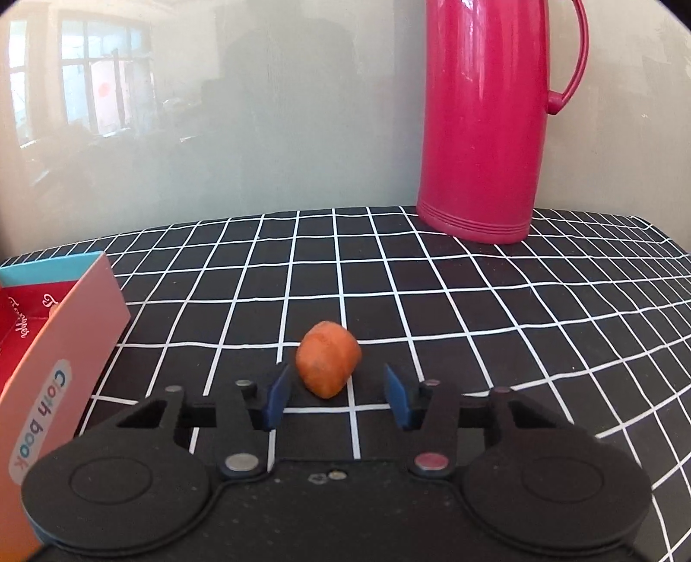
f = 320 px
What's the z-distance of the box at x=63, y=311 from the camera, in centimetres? In this image, the depth of the box at x=63, y=311 is roughly 12.7 centimetres.
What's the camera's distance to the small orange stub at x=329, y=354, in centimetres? From the lens, the small orange stub at x=329, y=354 is about 14.7 centimetres away.
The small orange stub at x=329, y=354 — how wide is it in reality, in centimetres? The width of the small orange stub at x=329, y=354 is 2.9 centimetres.
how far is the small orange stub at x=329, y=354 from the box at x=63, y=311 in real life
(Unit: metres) The estimated distance from the small orange stub at x=329, y=354 to the box at x=63, y=311 is 0.148 metres.
